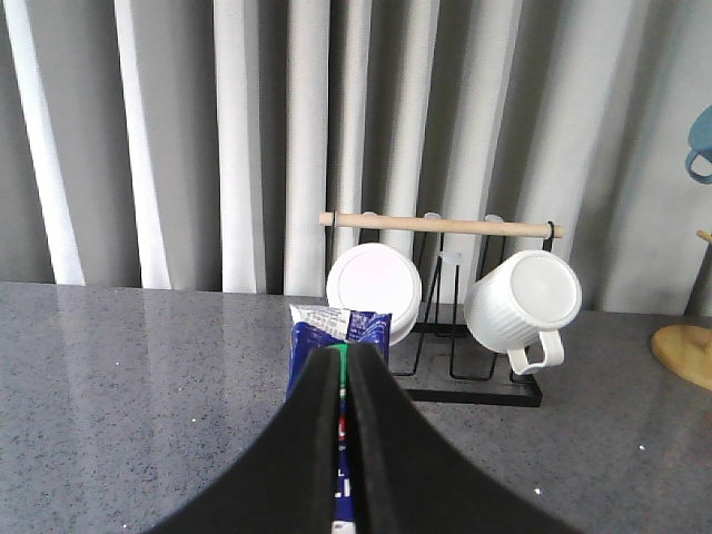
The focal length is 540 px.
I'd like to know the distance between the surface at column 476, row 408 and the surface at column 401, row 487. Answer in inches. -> approx. 20.7 inches
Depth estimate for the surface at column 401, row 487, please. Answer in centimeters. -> approx. 6.5 centimeters
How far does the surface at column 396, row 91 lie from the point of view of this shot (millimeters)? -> approx. 628 millimeters
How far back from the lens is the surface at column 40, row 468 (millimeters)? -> approx. 460 millimeters
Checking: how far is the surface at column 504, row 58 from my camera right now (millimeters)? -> approx. 598 millimeters
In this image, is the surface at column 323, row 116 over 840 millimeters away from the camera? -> no
